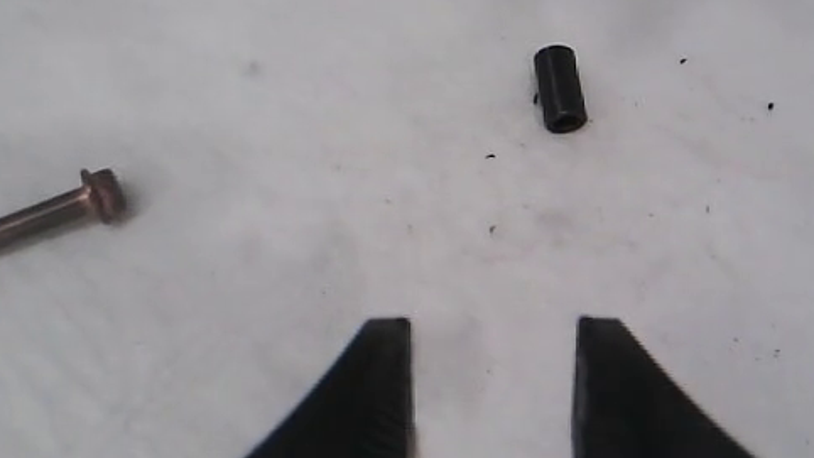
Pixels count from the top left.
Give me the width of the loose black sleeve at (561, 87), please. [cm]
1.8cm
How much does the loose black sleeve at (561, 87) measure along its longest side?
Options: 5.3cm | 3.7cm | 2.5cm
3.7cm
